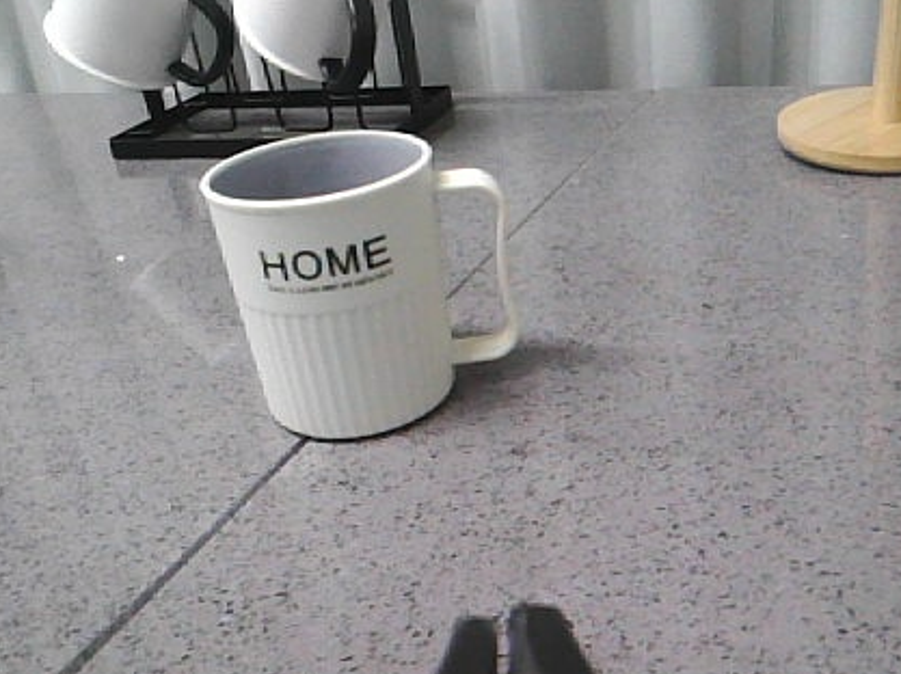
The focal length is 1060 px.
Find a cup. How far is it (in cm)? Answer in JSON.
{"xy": [325, 219], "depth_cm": 34.9}
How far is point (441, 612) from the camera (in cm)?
31.0
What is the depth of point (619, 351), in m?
0.439
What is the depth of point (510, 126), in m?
0.748
